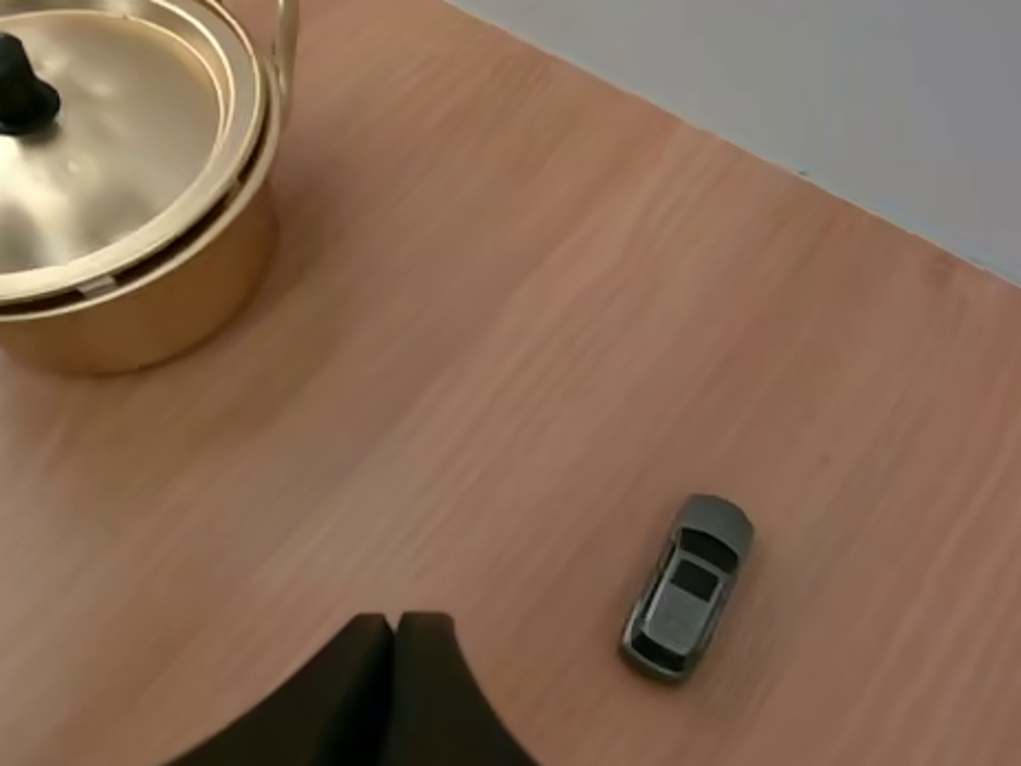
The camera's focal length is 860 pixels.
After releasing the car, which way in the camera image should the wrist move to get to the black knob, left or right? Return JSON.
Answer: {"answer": "left"}
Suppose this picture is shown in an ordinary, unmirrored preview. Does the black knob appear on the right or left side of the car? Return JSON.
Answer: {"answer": "left"}
